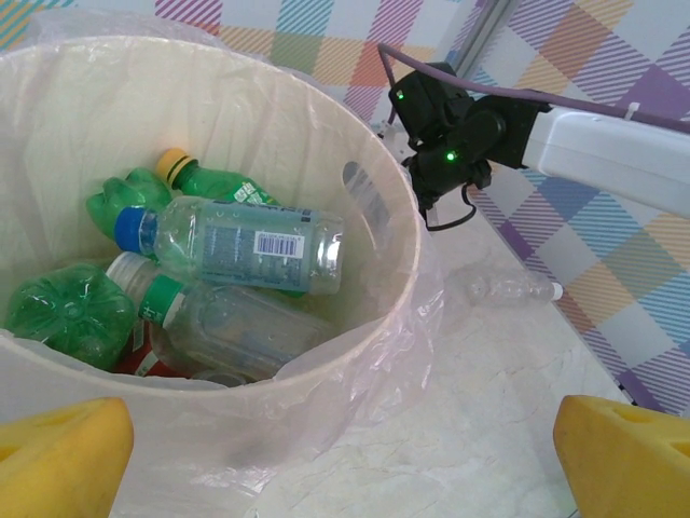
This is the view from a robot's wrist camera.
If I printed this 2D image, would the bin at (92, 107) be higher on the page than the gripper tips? yes
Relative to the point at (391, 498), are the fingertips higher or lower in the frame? higher
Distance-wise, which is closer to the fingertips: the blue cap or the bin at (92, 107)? the blue cap
